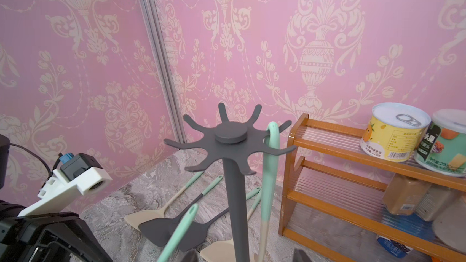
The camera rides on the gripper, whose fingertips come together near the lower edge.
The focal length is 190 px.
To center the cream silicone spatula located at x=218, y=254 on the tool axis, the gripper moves 6.4 cm left and 31.6 cm down.
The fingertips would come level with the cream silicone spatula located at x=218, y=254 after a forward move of 24.2 cm.
